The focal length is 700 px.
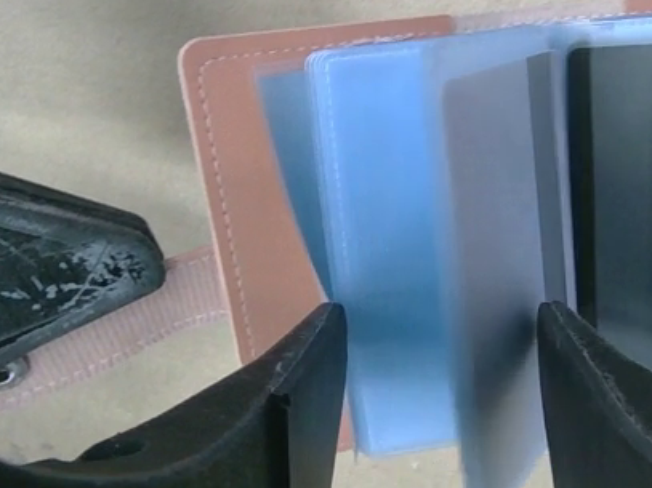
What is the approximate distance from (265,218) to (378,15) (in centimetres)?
6.4

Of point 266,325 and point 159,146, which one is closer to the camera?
point 266,325

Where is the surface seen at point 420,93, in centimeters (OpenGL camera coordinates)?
(1.7, 2.6, -12.0)

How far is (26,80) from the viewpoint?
0.784 ft

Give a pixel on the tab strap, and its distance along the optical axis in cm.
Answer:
[101, 338], 15.8 cm

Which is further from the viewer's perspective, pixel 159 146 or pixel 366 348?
pixel 159 146

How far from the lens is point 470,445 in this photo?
0.447 feet

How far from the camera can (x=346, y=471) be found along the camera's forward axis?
0.234 m

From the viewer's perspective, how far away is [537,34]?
142 millimetres

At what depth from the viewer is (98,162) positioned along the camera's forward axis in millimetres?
237

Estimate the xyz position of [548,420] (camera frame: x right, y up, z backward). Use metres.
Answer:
(0.043, -0.034, -0.129)

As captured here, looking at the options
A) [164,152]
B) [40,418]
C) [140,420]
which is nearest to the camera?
[164,152]

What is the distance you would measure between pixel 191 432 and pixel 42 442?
0.817ft

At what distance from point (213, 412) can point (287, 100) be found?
68 millimetres

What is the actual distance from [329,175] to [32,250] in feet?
0.186

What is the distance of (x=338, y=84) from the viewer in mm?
124

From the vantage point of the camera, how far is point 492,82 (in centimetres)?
13.0

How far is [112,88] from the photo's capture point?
0.224 m
